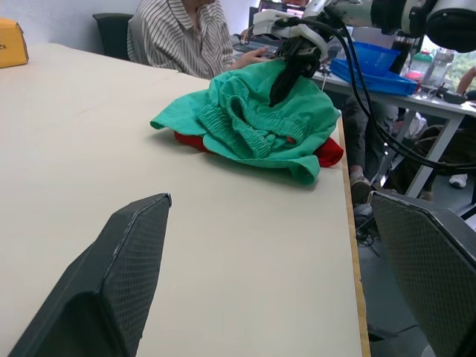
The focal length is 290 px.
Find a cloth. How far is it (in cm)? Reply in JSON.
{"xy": [243, 130], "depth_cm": 37.5}
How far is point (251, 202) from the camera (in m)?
0.307
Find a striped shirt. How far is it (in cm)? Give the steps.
Location: (164, 40)
Endpoints: (128, 38), (230, 40)
Size in the image = √((230 - 128)² + (40 - 38)²) = 102 px
True size ≈ 33.7 cm
Distance = focal length · true size / size in the image = 290 · 33.7 / 102 = 95.8 cm
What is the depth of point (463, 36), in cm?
32.1
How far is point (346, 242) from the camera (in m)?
0.282
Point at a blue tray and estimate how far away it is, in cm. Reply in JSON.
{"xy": [397, 85], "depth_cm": 94.1}
